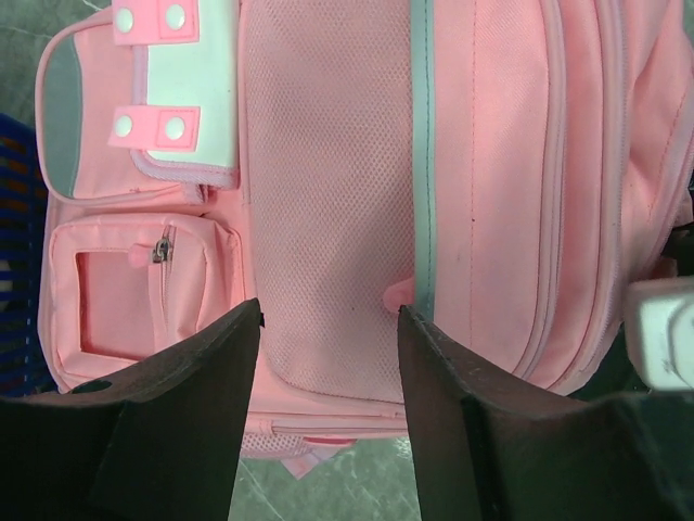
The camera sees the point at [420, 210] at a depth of 0.18 metres.
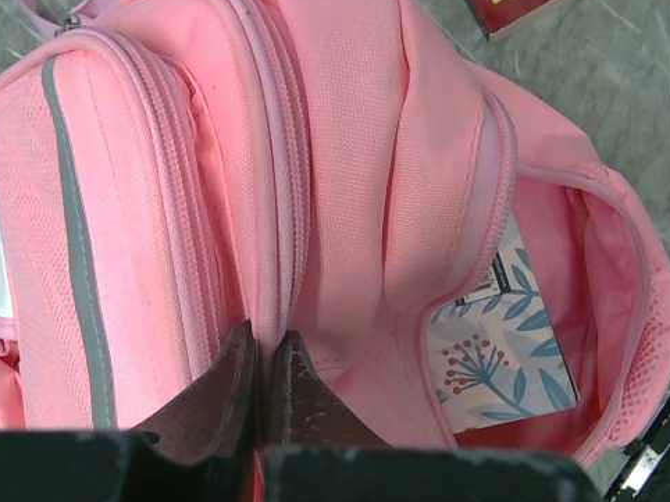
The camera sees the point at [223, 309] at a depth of 0.14 metres.
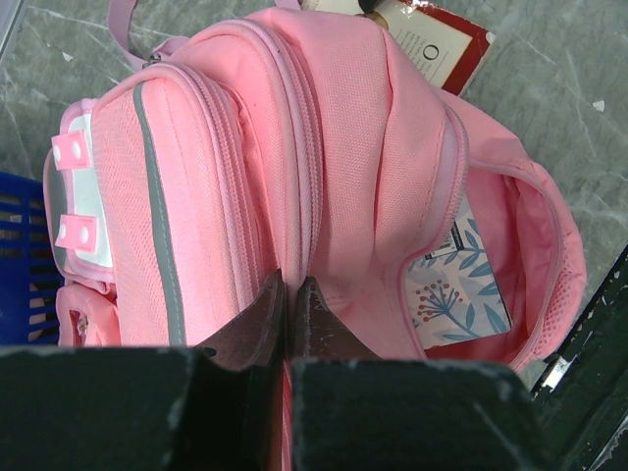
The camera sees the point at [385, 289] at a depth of 0.18 metres.
